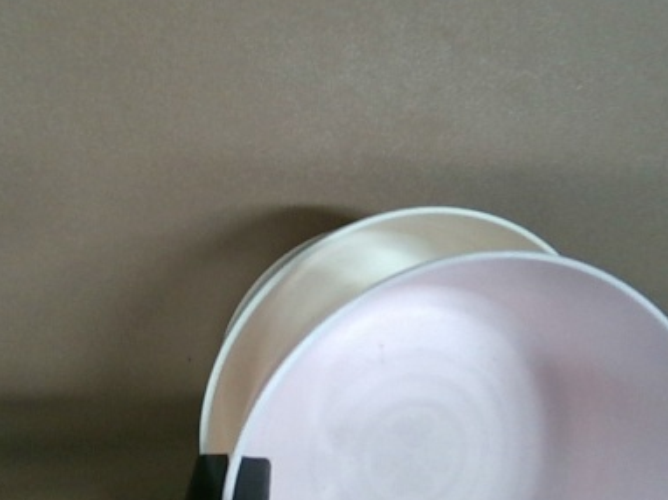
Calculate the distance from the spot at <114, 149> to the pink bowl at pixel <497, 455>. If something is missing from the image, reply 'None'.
approximately 138 mm
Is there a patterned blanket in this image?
no
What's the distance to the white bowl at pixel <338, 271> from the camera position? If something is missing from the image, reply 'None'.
approximately 194 mm
